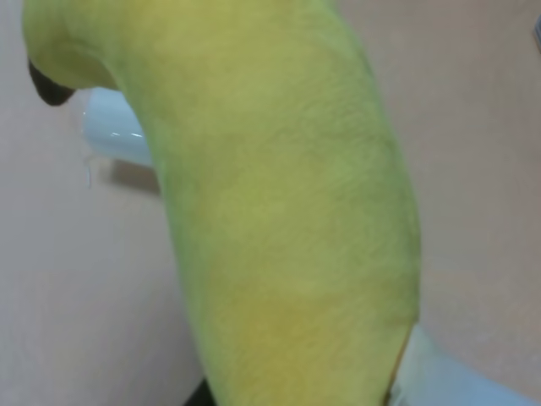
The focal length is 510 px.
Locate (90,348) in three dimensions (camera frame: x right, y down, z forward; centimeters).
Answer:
(-11.0, 8.8, 31.4)

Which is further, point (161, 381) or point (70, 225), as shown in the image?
point (70, 225)

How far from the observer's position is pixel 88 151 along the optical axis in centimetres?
35.7

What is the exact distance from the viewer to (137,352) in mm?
309

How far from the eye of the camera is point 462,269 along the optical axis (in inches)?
11.67

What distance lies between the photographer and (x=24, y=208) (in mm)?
351

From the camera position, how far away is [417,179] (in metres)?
0.317

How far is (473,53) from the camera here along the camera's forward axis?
0.341m

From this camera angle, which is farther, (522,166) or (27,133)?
(27,133)

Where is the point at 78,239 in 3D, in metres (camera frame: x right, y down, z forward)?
(-0.127, 0.024, 0.338)

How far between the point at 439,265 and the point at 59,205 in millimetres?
246

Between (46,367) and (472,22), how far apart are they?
350 mm

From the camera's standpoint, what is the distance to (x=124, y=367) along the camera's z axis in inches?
12.08

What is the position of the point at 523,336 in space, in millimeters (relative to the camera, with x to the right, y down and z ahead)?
(136, 72, 281)

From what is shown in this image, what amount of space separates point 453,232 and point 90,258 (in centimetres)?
22.6

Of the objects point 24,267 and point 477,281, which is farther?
point 24,267

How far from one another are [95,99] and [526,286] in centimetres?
26.9

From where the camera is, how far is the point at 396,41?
0.351 meters

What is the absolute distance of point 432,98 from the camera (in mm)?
334

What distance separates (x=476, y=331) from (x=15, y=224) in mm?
295

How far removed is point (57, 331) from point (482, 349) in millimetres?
249
